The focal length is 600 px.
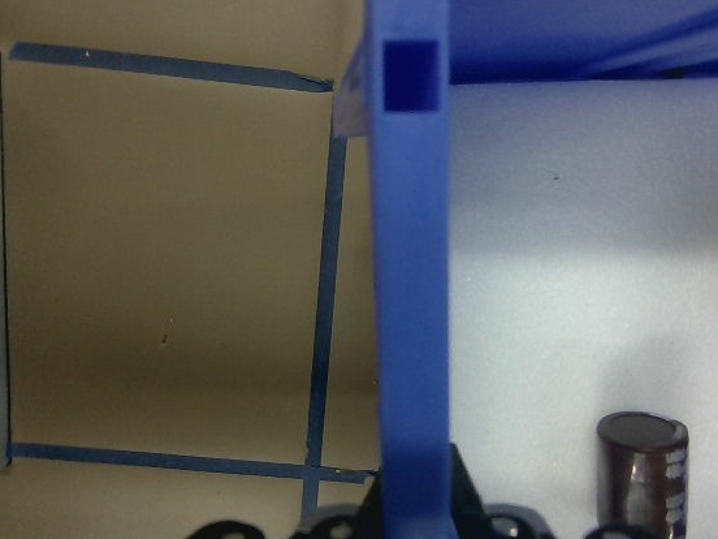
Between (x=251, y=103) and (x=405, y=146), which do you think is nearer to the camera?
(x=405, y=146)

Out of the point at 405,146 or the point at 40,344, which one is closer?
the point at 405,146

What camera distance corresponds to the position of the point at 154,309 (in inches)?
14.53

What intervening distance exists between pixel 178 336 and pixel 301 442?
101mm

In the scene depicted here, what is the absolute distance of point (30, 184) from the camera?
35.4 centimetres

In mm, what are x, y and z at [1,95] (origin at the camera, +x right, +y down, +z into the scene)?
(-202, -98, 344)

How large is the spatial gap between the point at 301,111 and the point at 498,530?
278 millimetres

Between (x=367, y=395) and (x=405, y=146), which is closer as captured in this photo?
(x=405, y=146)

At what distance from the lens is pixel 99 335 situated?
37.2cm

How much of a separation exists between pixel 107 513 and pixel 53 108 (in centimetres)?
25.5

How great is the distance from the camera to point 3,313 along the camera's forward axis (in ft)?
1.204

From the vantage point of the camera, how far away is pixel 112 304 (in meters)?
0.368

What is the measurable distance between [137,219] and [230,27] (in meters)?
0.123

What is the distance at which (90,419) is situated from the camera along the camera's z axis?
0.384 m

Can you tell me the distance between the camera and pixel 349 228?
1.173 feet

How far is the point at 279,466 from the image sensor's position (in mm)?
389

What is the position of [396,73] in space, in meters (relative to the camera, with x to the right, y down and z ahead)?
(0.006, -0.031, 0.095)

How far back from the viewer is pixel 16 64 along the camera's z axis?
13.38 inches

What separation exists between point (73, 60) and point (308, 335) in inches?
8.11

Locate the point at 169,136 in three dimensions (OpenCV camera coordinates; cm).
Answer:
(-10.9, -7.7, 34.8)

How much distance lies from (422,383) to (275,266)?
0.264m
